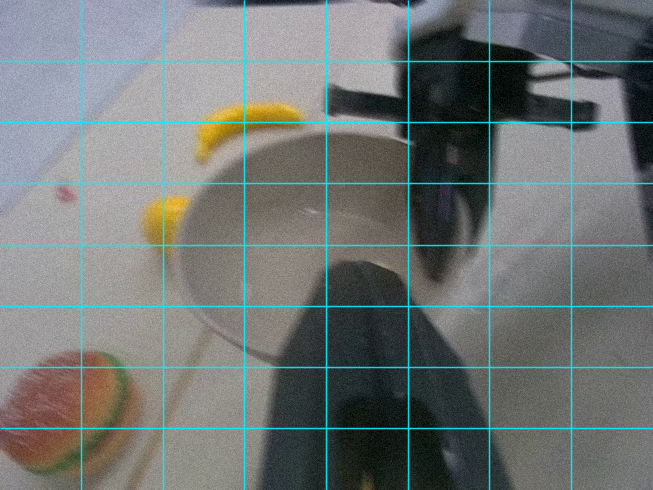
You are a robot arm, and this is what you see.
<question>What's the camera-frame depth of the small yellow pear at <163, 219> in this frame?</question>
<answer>0.378 m</answer>
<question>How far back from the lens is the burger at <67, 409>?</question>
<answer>0.288 m</answer>
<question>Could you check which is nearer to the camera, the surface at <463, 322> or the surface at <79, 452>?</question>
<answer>the surface at <79, 452></answer>
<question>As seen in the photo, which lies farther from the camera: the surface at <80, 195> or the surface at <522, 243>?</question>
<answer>the surface at <80, 195></answer>
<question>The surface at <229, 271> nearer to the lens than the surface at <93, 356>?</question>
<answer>yes</answer>
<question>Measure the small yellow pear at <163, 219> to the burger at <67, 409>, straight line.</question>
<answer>0.172 m</answer>
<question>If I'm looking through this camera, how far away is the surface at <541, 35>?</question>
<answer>0.112 m</answer>
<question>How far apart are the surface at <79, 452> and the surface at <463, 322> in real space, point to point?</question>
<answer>0.316 m</answer>
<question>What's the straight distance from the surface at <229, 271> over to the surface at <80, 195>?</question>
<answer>0.472 m</answer>
